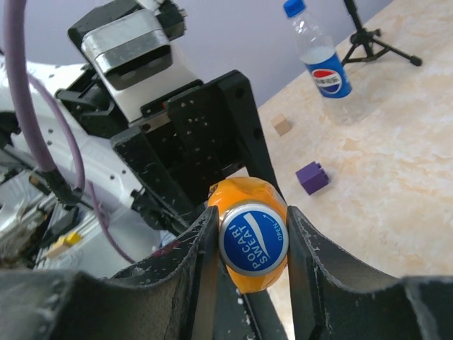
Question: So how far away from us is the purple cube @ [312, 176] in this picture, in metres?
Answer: 0.48

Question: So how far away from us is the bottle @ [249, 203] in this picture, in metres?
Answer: 0.13

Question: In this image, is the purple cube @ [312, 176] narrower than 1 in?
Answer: no

